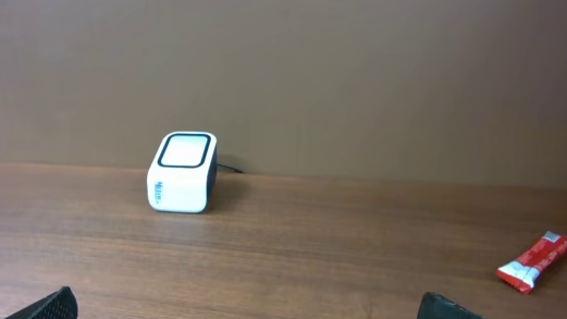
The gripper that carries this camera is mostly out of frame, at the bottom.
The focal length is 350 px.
From the hand's current position, the scanner seen at x=183, y=173 is to the left.
To grasp the red packet seen at x=538, y=261, the jaws have to slide right.
The approach-axis offset between the TCP and the scanner seen at x=183, y=173 is 0.391 m.
The forward distance from the fingertips along the tool axis to the red packet seen at x=538, y=261 is 0.247 m.
